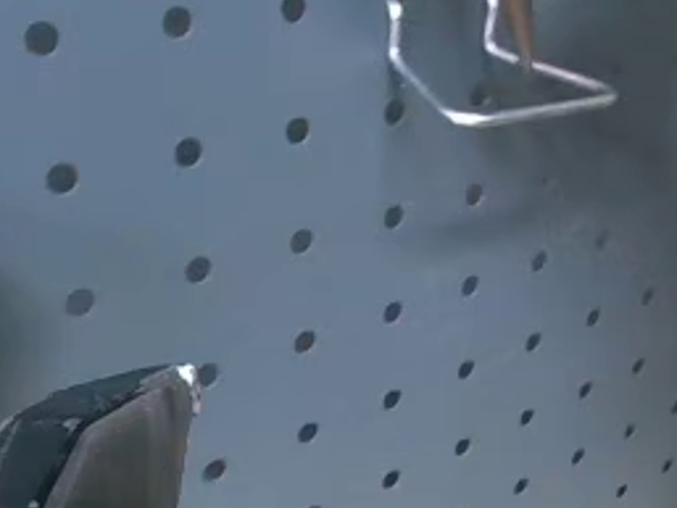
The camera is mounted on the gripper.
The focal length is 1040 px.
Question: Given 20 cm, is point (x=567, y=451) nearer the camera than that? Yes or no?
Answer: No.

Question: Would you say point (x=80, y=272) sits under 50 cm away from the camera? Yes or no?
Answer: Yes.

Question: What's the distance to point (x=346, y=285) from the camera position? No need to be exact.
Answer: 23 cm.

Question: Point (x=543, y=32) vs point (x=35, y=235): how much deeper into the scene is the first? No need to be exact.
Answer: 5 cm.

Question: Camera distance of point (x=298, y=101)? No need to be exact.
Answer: 21 cm.

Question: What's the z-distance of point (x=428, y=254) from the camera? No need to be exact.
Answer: 24 cm.

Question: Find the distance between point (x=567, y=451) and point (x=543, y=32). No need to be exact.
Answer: 13 cm.

